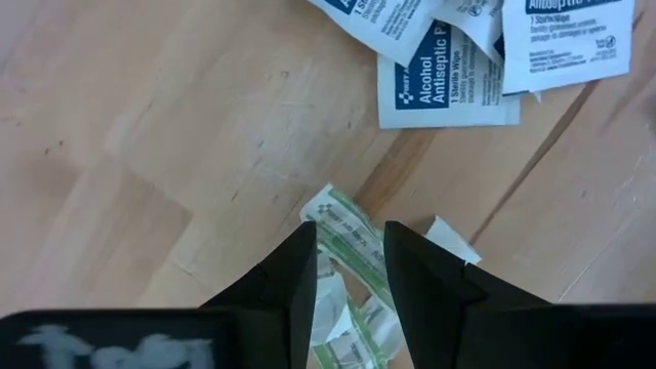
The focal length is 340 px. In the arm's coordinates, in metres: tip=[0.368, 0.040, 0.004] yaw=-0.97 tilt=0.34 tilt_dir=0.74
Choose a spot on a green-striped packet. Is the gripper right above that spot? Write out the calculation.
Green-striped packet: pixel (349, 238)
Where the gripper would land: (357, 234)
Gap right in the image ≈ -0.003 m
Gap up in the image ≈ -0.001 m
Image right, in the arm's axes = (cos(yaw), sin(yaw)) = (cos(-0.97), sin(-0.97)) = (0.565, -0.825)
Image up, in the arm's axes = (-sin(yaw), cos(yaw)) = (0.825, 0.565)
Move = gap right · image right + gap up · image up = -0.003 · (0.565, -0.825) + (-0.001) · (0.825, 0.565) = (-0.003, 0.002) m
New position = tip + move = (0.368, 0.040) + (-0.003, 0.002) = (0.365, 0.042) m
Length of the move = √((-0.003)² + 0.002²) = 0.004 m
Lined up (within 0.02 m)? 0.004 < 0.02, so yes
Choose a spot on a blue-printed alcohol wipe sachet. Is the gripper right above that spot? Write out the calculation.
Blue-printed alcohol wipe sachet: pixel (445, 87)
Where the gripper would land: (357, 234)
Gap right in the image ≈ 0.030 m
Gap up in the image ≈ 0.051 m
Image right, in the arm's axes = (cos(yaw), sin(yaw)) = (cos(-0.97), sin(-0.97)) = (0.565, -0.825)
Image up, in the arm's axes = (-sin(yaw), cos(yaw)) = (0.825, 0.565)
Move = gap right · image right + gap up · image up = 0.030 · (0.565, -0.825) + 0.051 · (0.825, 0.565) = (0.059, 0.004) m
New position = tip + move = (0.368, 0.040) + (0.059, 0.004) = (0.427, 0.044) m
Length of the move = √(0.059² + 0.004²) = 0.059 m
Lined up (within 0.02 m)? 0.059 ≥ 0.02, so no
